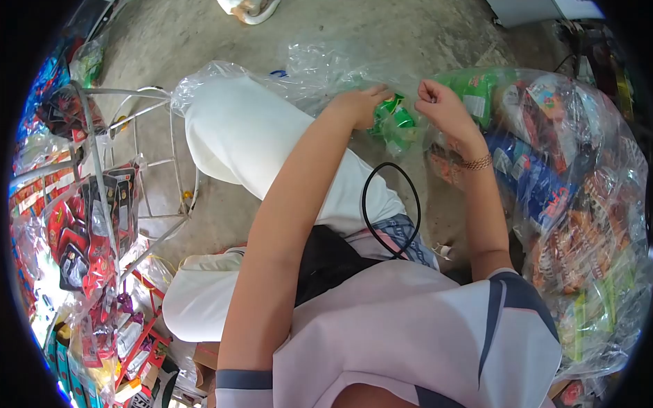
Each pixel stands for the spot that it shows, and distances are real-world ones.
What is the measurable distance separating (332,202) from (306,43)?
61.2cm

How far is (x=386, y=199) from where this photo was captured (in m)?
0.361

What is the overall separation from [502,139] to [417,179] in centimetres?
43.5

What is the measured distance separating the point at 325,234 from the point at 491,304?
0.273m

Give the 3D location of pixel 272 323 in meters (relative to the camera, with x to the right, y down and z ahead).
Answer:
(-0.052, 0.110, 0.171)

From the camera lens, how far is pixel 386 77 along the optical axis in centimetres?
36.1

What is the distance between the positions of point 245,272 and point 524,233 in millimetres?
502

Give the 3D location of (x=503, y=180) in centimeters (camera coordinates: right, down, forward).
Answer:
(37.2, -5.3, 33.5)

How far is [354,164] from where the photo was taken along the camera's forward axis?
1.147ft

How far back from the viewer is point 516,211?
0.295 m

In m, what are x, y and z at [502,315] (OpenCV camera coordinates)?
(0.137, 0.088, 0.106)

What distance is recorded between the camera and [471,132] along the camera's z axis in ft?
0.803

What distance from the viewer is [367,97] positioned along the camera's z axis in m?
0.336

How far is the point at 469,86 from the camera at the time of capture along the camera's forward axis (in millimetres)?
380

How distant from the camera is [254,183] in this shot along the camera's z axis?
12.70 inches

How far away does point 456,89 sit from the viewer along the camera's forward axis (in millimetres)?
427
